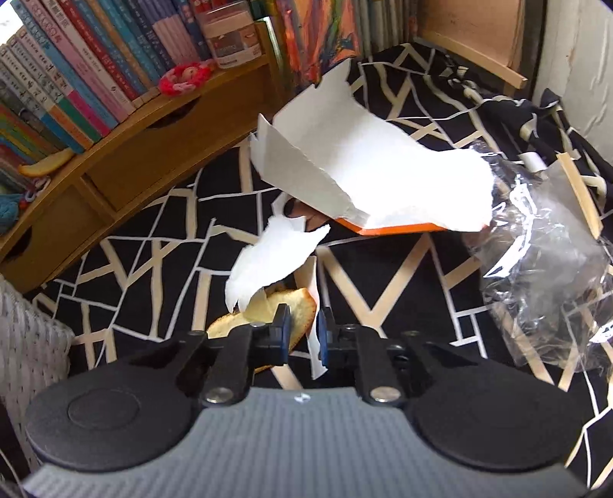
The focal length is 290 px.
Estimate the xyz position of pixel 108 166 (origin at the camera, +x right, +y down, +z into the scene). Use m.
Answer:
(-0.200, -0.081, 0.234)

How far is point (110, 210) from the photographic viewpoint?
0.858 ft

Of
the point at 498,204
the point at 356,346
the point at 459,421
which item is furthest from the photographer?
the point at 498,204

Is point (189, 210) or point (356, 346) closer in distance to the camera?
point (356, 346)

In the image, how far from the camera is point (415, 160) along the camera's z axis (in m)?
0.203

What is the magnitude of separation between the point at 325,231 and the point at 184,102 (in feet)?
0.641

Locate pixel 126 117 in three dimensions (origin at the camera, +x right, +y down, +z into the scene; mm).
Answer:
(-186, -134, 234)

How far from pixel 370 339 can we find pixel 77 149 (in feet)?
1.030

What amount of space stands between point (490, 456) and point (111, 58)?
0.360m

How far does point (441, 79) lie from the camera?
0.910 ft

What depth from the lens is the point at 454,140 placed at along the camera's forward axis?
0.798 feet

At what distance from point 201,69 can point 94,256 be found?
0.731ft

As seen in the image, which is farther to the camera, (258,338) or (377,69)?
(377,69)

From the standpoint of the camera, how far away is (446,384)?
5.5 centimetres

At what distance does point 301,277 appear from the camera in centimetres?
17.3

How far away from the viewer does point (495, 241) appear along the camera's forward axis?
124 millimetres

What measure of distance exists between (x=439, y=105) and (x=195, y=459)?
1.181 ft

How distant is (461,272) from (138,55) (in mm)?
353

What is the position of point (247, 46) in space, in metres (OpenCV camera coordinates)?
(-0.055, -0.195, 0.226)

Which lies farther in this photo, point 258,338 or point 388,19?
point 388,19

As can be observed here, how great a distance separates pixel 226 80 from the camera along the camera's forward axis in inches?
9.72

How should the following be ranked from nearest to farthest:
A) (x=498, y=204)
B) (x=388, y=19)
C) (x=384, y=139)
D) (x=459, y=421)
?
(x=459, y=421) → (x=498, y=204) → (x=384, y=139) → (x=388, y=19)

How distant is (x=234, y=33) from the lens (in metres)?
0.210
